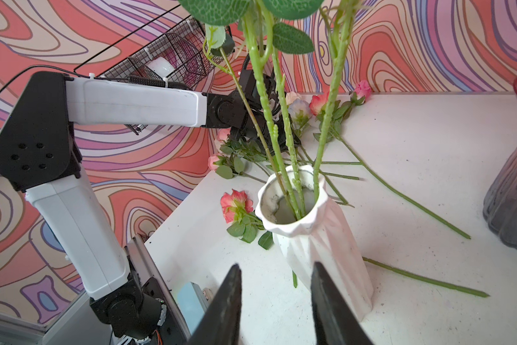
1. How far off is the white vase at column 314, row 239 from the hand's fingertips? Roughly is fine.
104 mm
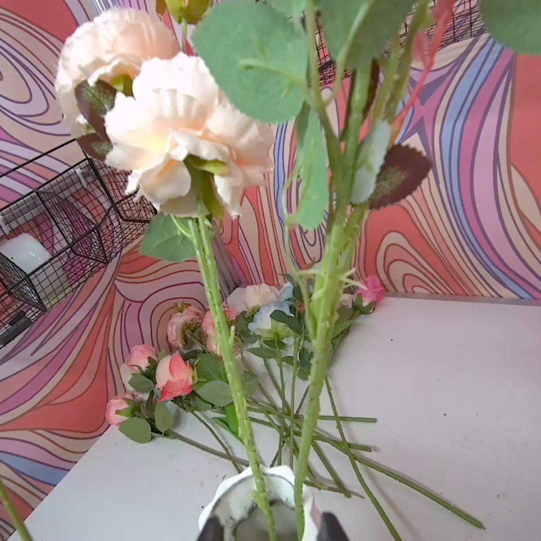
2. How far off is the tall cream rose at column 112, row 44 from the hand's fingertips? Roughly is fine.
204 mm
